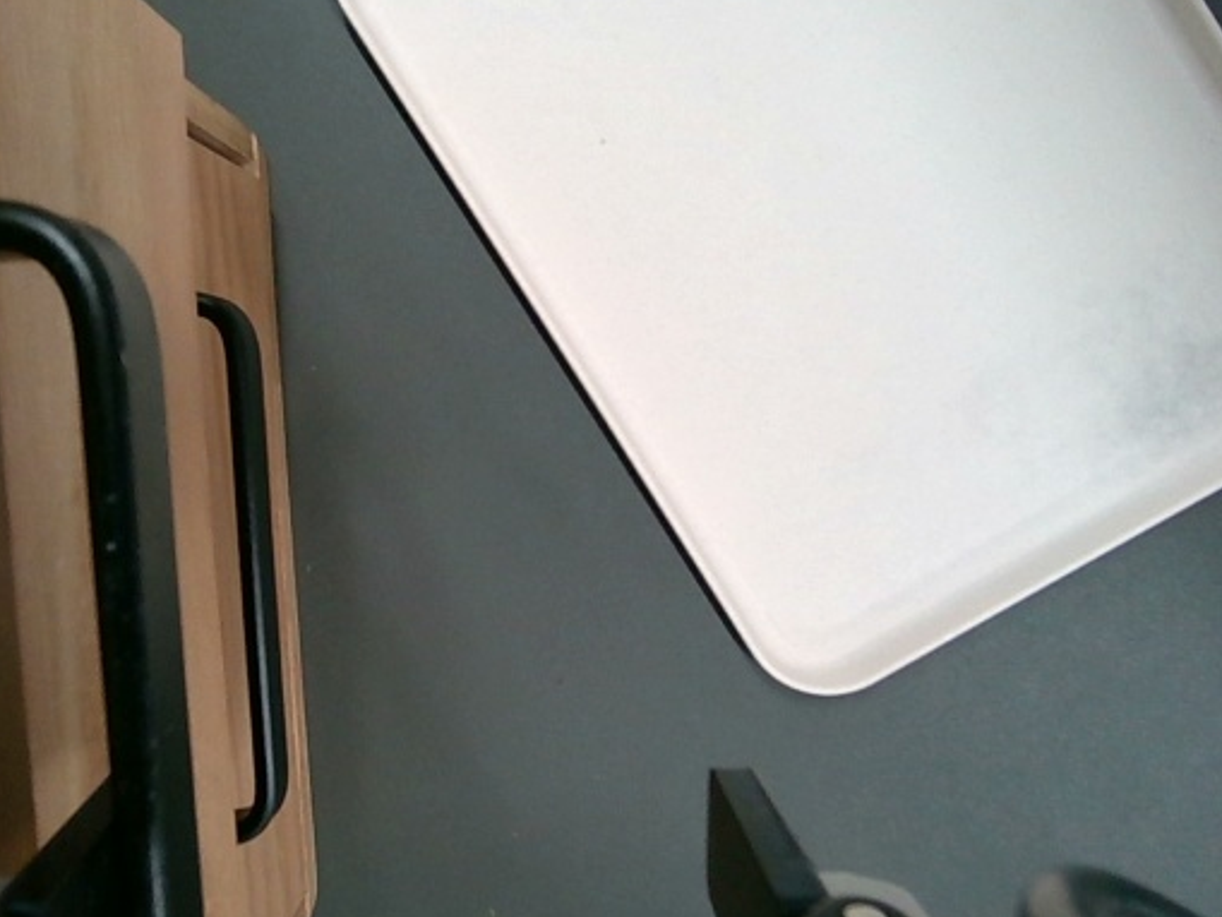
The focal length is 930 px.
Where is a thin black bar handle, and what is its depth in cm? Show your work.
Position in the image: (241, 346)
Opposite edges: (227, 301), (268, 825)
Size in pixels = √((268 - 227)² + (825 - 301)²) = 526 px
Actual size ≈ 15.7 cm
Depth = focal length × actual size / size in pixels = 930 × 15.7 / 526 = 27.8 cm
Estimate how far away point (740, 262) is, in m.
0.373
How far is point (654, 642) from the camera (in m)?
0.393
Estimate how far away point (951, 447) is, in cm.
37.1
